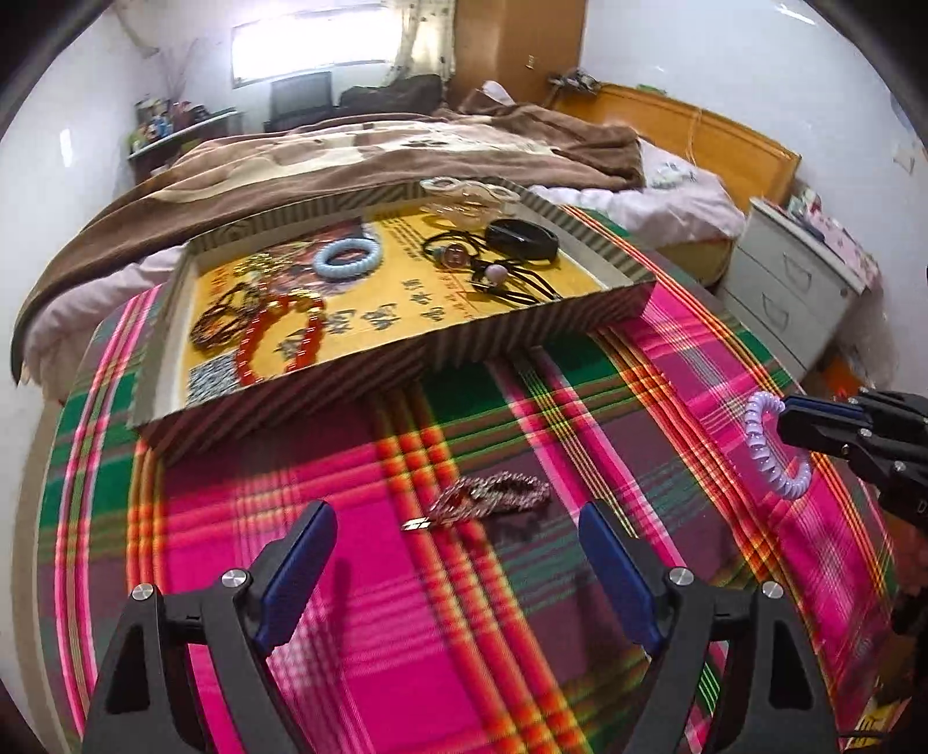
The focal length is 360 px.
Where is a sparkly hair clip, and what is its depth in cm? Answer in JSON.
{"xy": [468, 498], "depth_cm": 14.1}
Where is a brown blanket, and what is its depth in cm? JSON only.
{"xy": [230, 179], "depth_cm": 55.9}
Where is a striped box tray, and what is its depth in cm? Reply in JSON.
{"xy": [175, 430], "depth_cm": 12.3}
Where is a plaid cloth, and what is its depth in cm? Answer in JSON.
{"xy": [481, 634], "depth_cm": 10.9}
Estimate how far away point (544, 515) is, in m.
0.141
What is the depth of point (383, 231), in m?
0.287
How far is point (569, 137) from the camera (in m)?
1.055
